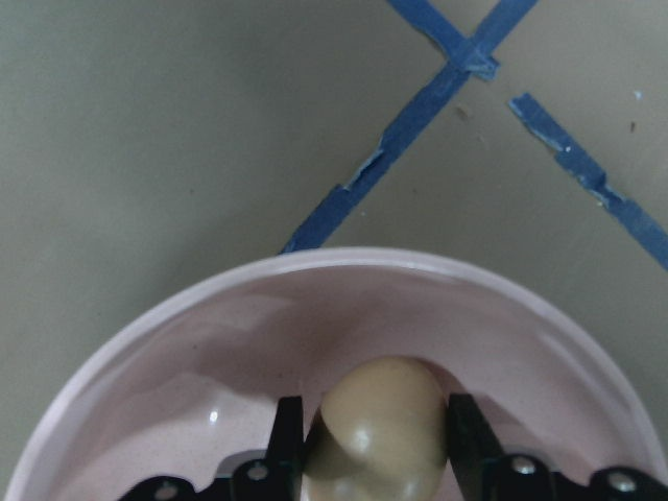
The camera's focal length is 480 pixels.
* **measured depth of the surface at (117, 41) (inches):** 6
* **the surface at (561, 308) distance from viewpoint (inches):** 7
* **depth reading for the surface at (152, 334) (inches):** 6
